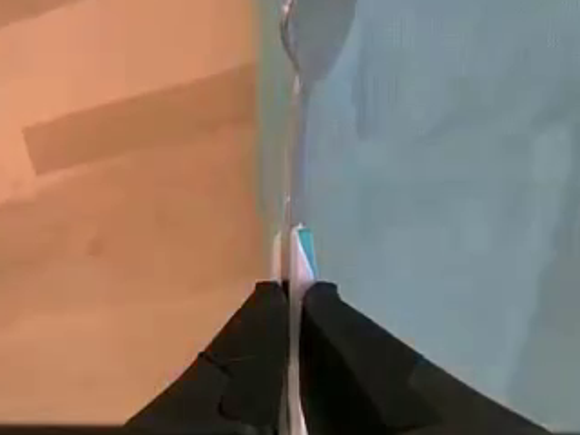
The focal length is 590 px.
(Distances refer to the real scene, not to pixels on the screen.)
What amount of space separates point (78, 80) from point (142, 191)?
36 mm

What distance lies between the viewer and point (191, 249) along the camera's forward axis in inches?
6.66

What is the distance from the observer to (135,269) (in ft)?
0.57

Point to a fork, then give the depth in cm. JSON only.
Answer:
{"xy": [316, 8], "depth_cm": 14.8}

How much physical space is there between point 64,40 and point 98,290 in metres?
0.07

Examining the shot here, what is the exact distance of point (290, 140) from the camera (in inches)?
6.19

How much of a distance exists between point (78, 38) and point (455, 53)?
9.9 cm

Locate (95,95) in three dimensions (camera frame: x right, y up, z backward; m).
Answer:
(-0.055, 0.035, -0.160)

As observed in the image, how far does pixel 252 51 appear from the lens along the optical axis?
0.15 meters

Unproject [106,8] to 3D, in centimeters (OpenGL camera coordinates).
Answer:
(-5.0, 5.7, -15.4)

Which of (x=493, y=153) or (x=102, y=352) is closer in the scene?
(x=493, y=153)

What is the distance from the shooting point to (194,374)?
0.07 m

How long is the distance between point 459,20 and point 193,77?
68 mm

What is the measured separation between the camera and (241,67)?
6.13 inches

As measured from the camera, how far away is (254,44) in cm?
15.4

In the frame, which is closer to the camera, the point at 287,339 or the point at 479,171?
the point at 287,339

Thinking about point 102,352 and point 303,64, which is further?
point 102,352

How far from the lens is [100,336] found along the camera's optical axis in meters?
0.18
